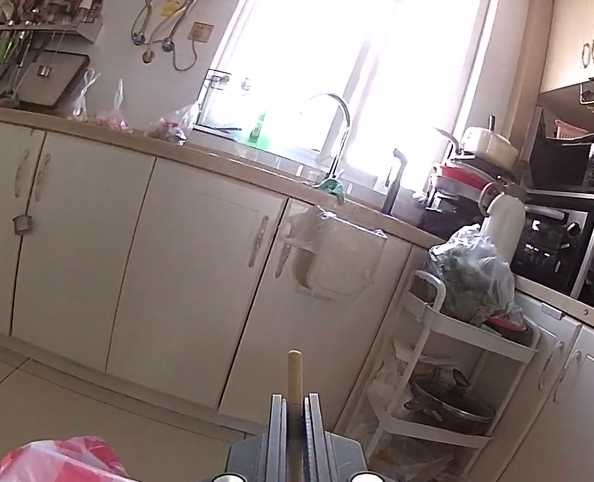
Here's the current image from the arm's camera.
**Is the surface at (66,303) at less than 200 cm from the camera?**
yes

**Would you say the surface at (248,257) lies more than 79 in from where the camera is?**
no

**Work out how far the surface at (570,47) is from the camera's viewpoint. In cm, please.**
129.7

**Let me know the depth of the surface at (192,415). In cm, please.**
110.2

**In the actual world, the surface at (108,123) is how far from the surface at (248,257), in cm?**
64.0

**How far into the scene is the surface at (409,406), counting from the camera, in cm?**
88.5

